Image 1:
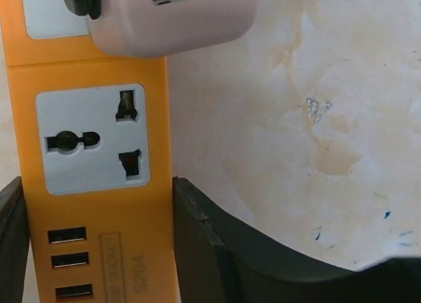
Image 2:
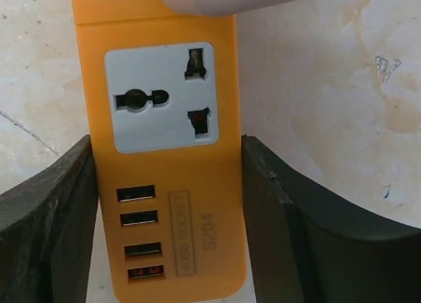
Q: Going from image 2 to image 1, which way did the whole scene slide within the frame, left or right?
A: Left.
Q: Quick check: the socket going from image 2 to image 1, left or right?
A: Left.
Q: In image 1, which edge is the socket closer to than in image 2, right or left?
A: Left.
